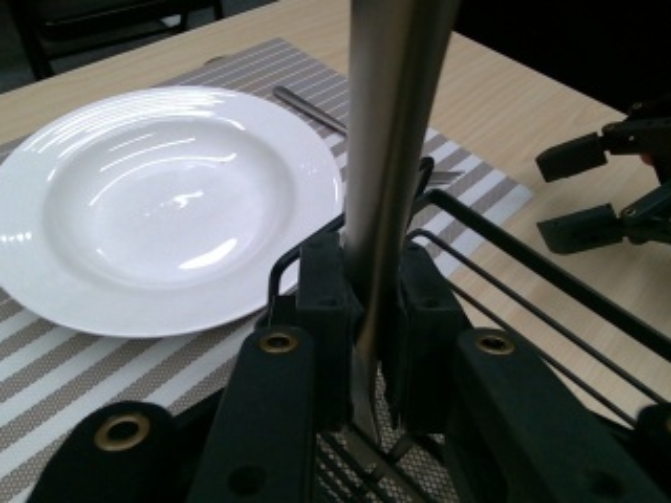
The spot at column 550, row 395 and the white plate at column 162, row 198: which is further from the camera?
The white plate at column 162, row 198.

So is the spot at column 252, row 374 further from the camera than 10 centimetres, would you say? Yes or no?
No.

The spot at column 544, row 103 — depth?
About 43.9 centimetres.

